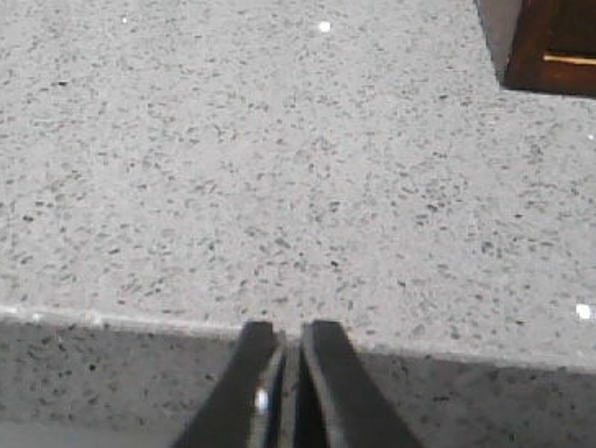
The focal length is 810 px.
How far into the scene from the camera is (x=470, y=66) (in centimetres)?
29.8

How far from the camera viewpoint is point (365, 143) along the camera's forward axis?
0.256m

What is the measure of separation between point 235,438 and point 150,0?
0.904 feet

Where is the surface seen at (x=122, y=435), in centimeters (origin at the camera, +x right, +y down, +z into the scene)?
(-4.6, 5.5, 21.8)

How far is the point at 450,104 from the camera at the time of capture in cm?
27.6

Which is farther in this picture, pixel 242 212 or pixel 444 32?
pixel 444 32

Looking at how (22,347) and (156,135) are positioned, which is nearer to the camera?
(22,347)

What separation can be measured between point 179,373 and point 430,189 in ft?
0.298

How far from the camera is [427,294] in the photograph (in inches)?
8.16

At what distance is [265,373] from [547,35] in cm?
21.1

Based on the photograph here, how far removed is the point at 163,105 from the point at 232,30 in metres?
0.061

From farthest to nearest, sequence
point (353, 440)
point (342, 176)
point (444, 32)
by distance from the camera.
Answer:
1. point (444, 32)
2. point (342, 176)
3. point (353, 440)

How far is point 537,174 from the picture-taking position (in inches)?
9.73

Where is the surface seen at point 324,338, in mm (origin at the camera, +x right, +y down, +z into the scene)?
(3, 15, 109)

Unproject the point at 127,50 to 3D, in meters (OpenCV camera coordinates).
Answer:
(-0.063, -0.064, 0.294)

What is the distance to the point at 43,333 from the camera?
0.196m

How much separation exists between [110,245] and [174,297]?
0.026 m

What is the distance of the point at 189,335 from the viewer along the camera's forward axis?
19.4 cm

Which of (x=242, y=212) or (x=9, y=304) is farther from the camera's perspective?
(x=242, y=212)

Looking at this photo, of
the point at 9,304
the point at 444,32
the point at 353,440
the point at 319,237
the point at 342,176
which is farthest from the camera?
the point at 444,32

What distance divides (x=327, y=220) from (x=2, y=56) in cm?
14.1

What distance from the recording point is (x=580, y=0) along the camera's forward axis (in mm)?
264

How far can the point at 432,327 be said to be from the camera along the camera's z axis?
199 millimetres
